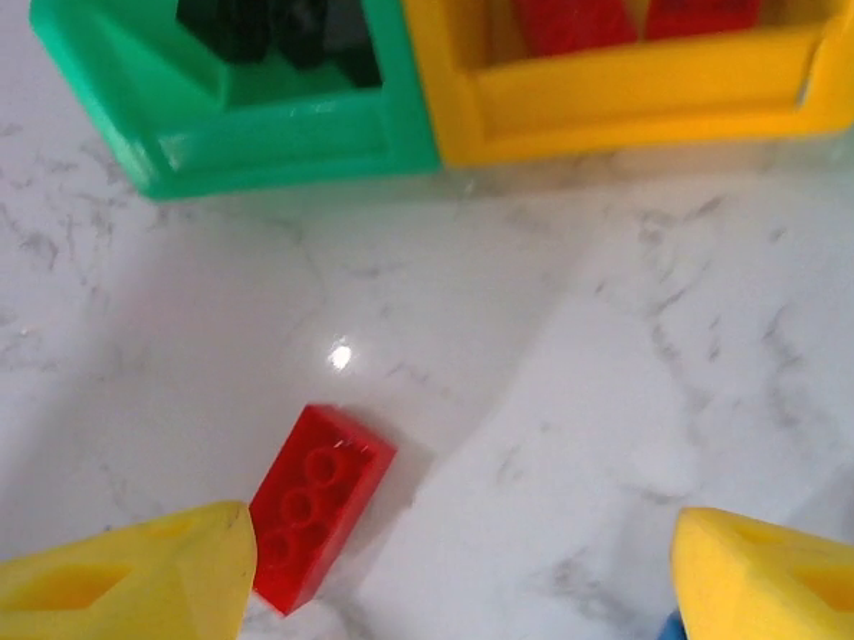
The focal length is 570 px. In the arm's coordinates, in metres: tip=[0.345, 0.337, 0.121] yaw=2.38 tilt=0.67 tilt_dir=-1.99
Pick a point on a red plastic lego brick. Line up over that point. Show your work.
Red plastic lego brick: pixel (327, 471)
Spot straight below the gripper: (545, 481)
Gap right in the picture ~ -0.072 m
Gap up in the picture ~ 0.003 m
Picture right, in the arm's axes = (cos(yaw), sin(yaw)) = (cos(2.38), sin(2.38)) = (-0.724, 0.690)
Picture up, in the arm's axes = (-sin(yaw), cos(yaw)) = (-0.690, -0.724)
Move = gap right * picture right + gap up * picture up = -0.072 * (-0.724, 0.690) + 0.003 * (-0.690, -0.724) = (0.050, -0.052) m
New position = tip + move = (0.345, 0.337) + (0.050, -0.052) = (0.395, 0.285) m
Length of the move = sqrt(0.050**2 + (-0.052)**2) = 0.072 m
Lined up already (within 0.02 m)? 0.072 >= 0.02, so no
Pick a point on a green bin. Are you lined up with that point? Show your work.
Green bin: pixel (193, 124)
Spot straight below the gripper: (545, 481)
Gap right in the picture ~ -0.111 m
Gap up in the picture ~ 0.119 m
Picture right, in the arm's axes = (cos(yaw), sin(yaw)) = (cos(2.38), sin(2.38)) = (-0.724, 0.690)
Picture up, in the arm's axes = (-sin(yaw), cos(yaw)) = (-0.690, -0.724)
Move = gap right * picture right + gap up * picture up = -0.111 * (-0.724, 0.690) + 0.119 * (-0.690, -0.724) = (-0.002, -0.163) m
New position = tip + move = (0.345, 0.337) + (-0.002, -0.163) = (0.343, 0.174) m
Length of the move = sqrt((-0.002)**2 + (-0.163)**2) = 0.163 m
Lined up (within 0.02 m)? 0.163 >= 0.02, so no
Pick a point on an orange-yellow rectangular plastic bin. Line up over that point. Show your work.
Orange-yellow rectangular plastic bin: pixel (794, 75)
Spot straight below the gripper: (545, 481)
Gap right in the picture ~ 0.075 m
Gap up in the picture ~ 0.111 m
Picture right, in the arm's axes = (cos(yaw), sin(yaw)) = (cos(2.38), sin(2.38)) = (-0.724, 0.690)
Picture up, in the arm's axes = (-sin(yaw), cos(yaw)) = (-0.690, -0.724)
Move = gap right * picture right + gap up * picture up = 0.075 * (-0.724, 0.690) + 0.111 * (-0.690, -0.724) = (-0.131, -0.029) m
New position = tip + move = (0.345, 0.337) + (-0.131, -0.029) = (0.214, 0.308) m
Length of the move = sqrt((-0.131)**2 + (-0.029)**2) = 0.134 m
Lined up already (within 0.02 m)? 0.134 >= 0.02, so no
